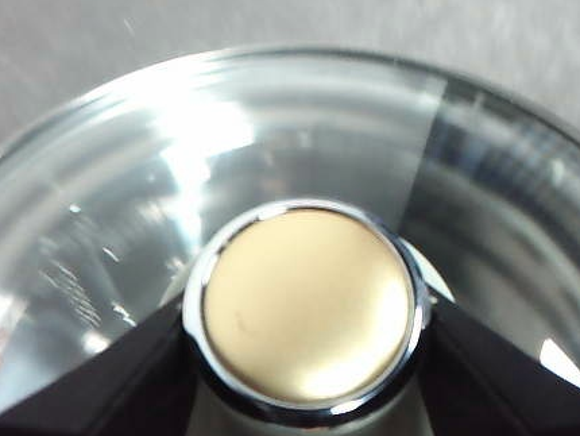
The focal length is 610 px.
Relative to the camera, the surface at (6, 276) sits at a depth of 0.189 m.
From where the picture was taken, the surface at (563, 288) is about 0.184 m away.
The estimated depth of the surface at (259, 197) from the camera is 0.216 m.
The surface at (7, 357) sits 0.180 m from the camera.
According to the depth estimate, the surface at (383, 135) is 0.217 m from the camera.
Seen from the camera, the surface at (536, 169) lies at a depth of 0.194 m.
